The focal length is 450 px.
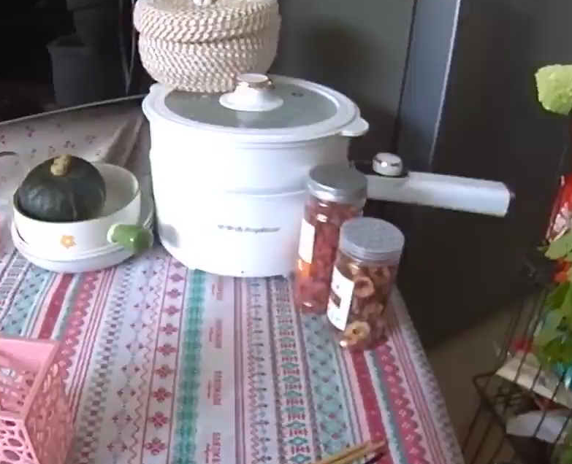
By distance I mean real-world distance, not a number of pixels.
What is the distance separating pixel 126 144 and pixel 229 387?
518mm

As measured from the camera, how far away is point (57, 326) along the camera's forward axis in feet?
1.689

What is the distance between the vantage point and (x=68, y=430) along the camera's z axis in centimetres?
38.7

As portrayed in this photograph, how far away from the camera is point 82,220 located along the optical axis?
0.553 metres

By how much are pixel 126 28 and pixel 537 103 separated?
2.222 feet

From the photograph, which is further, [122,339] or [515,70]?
[515,70]

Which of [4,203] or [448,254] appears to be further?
[448,254]

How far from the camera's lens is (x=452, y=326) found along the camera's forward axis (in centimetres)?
102.3

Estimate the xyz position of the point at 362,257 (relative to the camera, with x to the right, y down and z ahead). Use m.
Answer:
(0.069, 0.022, 0.478)

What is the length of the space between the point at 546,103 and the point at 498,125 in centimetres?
41.3

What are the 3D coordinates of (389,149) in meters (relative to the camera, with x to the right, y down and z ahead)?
(0.154, -0.126, 0.790)

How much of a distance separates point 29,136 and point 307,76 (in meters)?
0.467

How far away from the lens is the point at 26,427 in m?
0.302

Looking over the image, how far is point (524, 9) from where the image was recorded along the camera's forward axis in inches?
27.86

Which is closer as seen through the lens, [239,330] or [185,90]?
[239,330]

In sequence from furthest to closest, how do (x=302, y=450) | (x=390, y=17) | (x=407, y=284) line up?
1. (x=407, y=284)
2. (x=390, y=17)
3. (x=302, y=450)

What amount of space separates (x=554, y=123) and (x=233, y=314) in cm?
73.4

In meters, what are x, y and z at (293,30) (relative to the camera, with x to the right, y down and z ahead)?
(0.016, -0.354, 0.894)

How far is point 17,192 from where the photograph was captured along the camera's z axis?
0.590 m

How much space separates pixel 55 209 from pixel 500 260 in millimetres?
827

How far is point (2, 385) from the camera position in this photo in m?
0.374

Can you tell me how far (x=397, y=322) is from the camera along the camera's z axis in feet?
1.893

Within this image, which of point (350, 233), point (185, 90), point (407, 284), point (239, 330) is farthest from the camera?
point (407, 284)
